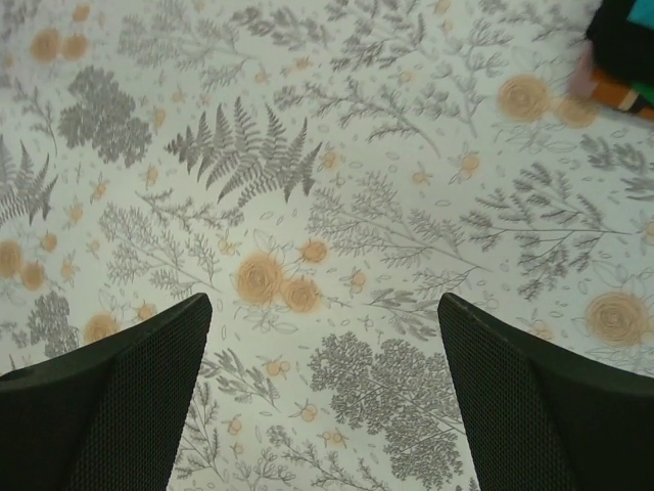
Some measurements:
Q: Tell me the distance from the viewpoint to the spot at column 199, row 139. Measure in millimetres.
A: 383 mm
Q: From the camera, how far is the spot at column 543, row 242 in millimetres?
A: 305 mm
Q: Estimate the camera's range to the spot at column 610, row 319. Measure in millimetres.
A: 289 mm
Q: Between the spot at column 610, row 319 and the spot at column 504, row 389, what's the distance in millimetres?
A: 256 mm
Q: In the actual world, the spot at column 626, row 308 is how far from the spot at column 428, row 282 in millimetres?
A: 141 mm
